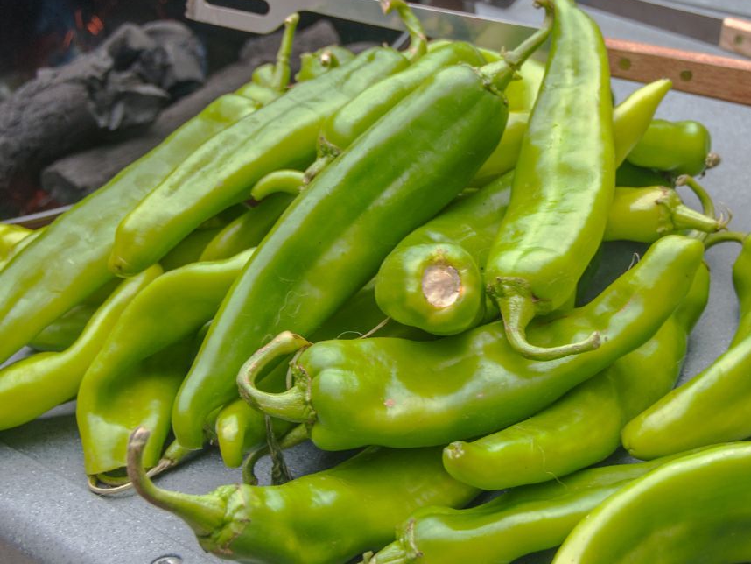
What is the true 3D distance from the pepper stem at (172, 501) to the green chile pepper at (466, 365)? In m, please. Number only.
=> 0.125
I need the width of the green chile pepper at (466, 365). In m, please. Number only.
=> 0.036
